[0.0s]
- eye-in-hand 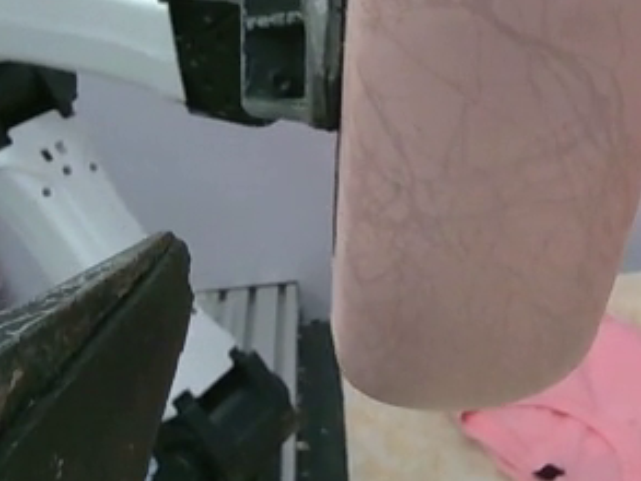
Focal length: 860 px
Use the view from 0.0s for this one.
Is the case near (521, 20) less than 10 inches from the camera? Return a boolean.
True

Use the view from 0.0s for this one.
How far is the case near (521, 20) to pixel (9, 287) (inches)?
32.8 inches.

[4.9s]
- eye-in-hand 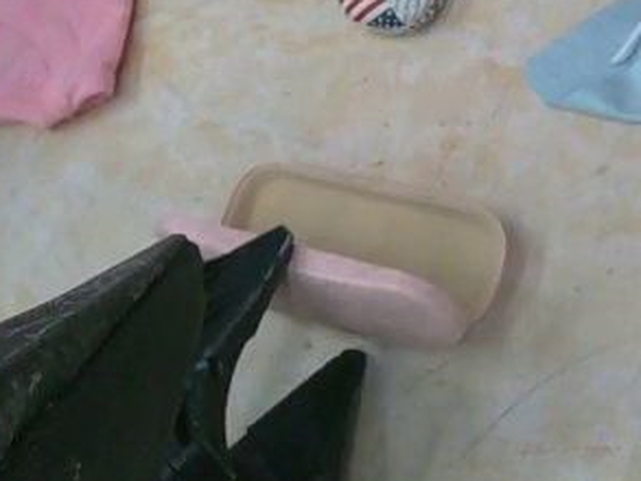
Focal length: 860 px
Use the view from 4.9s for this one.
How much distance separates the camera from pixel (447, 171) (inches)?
17.5 inches.

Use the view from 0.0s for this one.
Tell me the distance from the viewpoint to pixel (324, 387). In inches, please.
30.7 inches.

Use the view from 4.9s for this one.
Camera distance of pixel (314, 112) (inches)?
19.4 inches.

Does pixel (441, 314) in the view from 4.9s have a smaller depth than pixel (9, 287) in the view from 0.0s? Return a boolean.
True

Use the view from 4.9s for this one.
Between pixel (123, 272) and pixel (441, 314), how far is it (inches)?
10.3 inches.

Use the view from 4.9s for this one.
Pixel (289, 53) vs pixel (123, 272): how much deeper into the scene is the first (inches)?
15.2 inches.

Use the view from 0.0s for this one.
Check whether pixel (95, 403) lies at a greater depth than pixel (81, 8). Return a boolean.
False

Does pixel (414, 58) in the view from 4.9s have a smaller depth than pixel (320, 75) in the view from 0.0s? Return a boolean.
False

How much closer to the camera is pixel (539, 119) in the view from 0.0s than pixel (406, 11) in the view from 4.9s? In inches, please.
12.4 inches.

